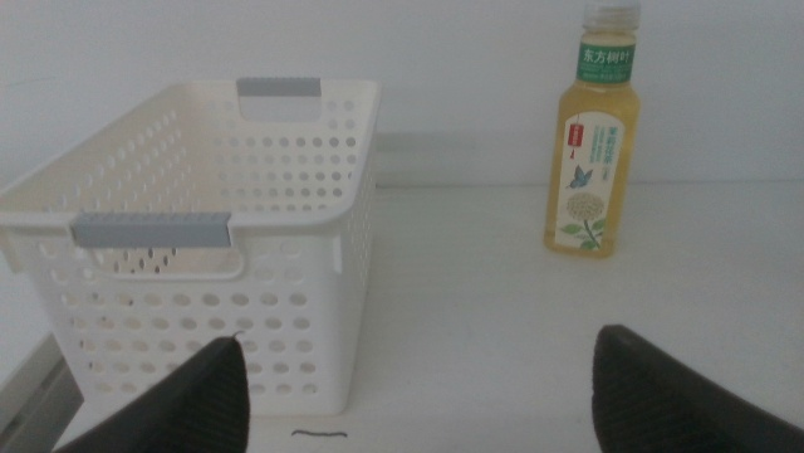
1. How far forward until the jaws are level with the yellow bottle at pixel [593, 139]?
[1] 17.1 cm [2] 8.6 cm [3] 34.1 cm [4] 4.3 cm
3
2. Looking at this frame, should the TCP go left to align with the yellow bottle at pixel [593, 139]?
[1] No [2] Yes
1
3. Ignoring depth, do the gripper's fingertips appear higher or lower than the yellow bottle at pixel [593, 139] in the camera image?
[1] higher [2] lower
2
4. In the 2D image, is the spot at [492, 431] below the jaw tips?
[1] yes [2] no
1
